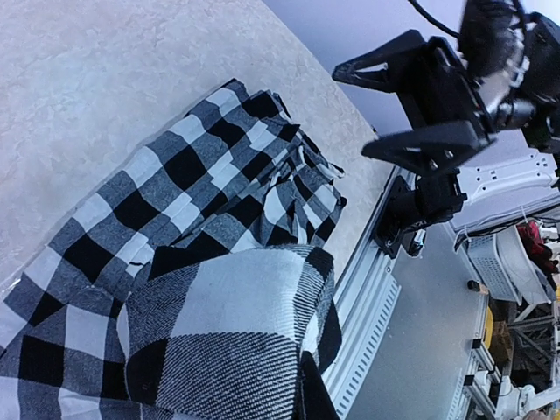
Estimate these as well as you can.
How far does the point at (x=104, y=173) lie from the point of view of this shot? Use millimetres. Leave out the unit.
289
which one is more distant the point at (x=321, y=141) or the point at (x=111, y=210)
point at (x=321, y=141)
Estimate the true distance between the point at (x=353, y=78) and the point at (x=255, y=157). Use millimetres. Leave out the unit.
193
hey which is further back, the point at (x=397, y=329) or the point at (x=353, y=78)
point at (x=397, y=329)
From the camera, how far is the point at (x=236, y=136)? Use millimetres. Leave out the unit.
375
